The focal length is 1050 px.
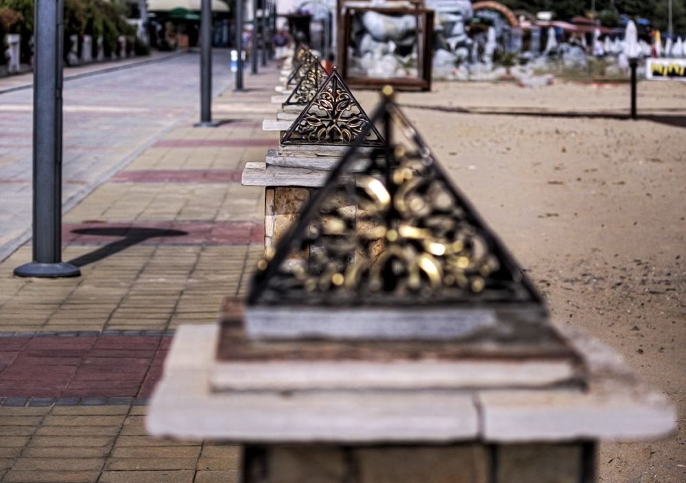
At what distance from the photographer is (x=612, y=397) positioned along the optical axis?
1.97 metres

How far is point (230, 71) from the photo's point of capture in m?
41.7

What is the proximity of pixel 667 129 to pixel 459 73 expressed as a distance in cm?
2546

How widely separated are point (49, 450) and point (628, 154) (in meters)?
14.3

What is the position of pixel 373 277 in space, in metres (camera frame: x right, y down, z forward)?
(0.06, 0.07, 2.11)

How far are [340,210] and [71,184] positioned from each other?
23.4ft

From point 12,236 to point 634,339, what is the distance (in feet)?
18.0

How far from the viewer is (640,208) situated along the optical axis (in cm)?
1196

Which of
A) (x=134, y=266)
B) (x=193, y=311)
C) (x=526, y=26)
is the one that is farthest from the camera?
(x=526, y=26)

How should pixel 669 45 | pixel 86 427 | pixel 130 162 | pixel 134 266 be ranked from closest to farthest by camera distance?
pixel 86 427 < pixel 134 266 < pixel 130 162 < pixel 669 45

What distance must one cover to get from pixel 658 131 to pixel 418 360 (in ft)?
66.7

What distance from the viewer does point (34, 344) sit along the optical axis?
19.5ft

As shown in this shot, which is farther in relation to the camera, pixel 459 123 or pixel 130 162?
pixel 459 123

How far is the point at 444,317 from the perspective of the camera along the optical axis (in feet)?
6.59

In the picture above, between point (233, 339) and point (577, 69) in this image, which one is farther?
point (577, 69)

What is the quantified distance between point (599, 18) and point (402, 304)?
81070 mm

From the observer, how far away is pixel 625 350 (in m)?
6.27

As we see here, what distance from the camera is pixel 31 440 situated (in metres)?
4.55

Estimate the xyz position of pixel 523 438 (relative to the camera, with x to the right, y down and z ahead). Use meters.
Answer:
(0.33, 0.36, 1.91)

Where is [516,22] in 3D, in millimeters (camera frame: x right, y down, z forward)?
(10437, -13114, 62938)

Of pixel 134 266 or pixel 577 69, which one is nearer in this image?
pixel 134 266

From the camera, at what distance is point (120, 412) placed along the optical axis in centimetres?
489

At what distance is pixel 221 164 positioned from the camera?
1403cm
